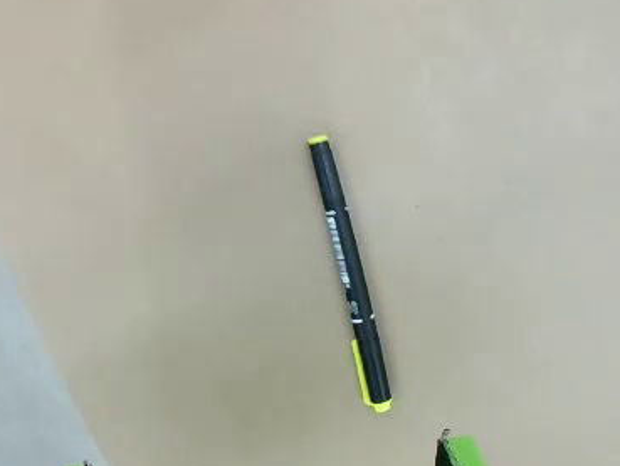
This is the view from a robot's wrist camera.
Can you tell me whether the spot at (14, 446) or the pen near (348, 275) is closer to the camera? The pen near (348, 275) sits closer.
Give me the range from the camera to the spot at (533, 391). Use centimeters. Looks like 28.9 cm.
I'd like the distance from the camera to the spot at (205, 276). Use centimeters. Its depth is about 28.8 cm.
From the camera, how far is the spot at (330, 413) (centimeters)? Somewhere near 29.4 cm.
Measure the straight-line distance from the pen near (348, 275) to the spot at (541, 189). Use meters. Somewhere around 0.102 m.
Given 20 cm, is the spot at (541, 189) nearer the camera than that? no
